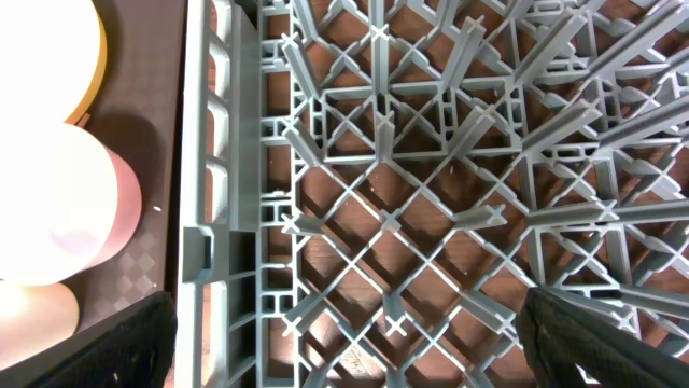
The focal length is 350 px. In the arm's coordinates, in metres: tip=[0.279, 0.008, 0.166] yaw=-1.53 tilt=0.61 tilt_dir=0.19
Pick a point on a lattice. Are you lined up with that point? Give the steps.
Lattice: pixel (432, 194)
Where the gripper would land if it went straight down: (366, 279)
Offset right in the picture ≈ 0.049 m
Offset up in the picture ≈ 0.061 m
Picture right, in the arm's axes = (cos(yaw), sin(yaw)) = (cos(-1.53), sin(-1.53)) = (0.041, -0.999)
Picture up, in the arm's axes = (-sin(yaw), cos(yaw)) = (0.999, 0.041)
Move = offset right × picture right + offset up × picture up = 0.049 × (0.041, -0.999) + 0.061 × (0.999, 0.041) = (0.063, -0.046) m
Goal = tip + move = (0.279, 0.008) + (0.063, -0.046) = (0.342, -0.038) m
Distance to move = √(0.063² + (-0.046)²) = 0.078 m
Lined up (within 0.02 m)? 0.078 ≥ 0.02, so no
